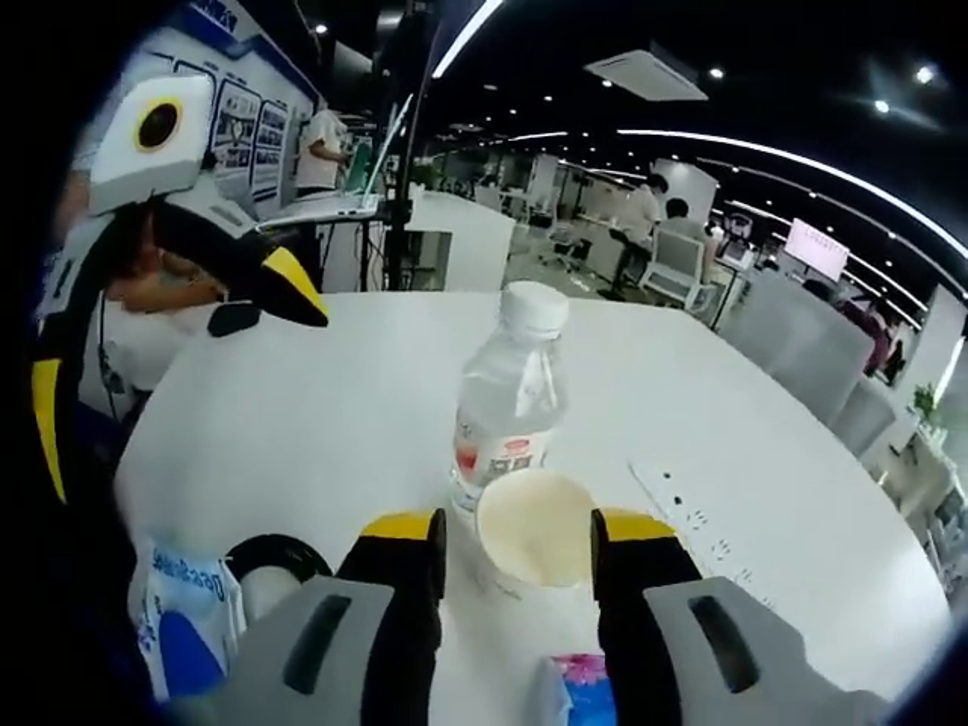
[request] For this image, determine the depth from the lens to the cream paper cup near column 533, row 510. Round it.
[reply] 6 inches
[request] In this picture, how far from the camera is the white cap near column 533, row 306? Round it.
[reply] 6 inches
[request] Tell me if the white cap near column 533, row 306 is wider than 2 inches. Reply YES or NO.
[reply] NO
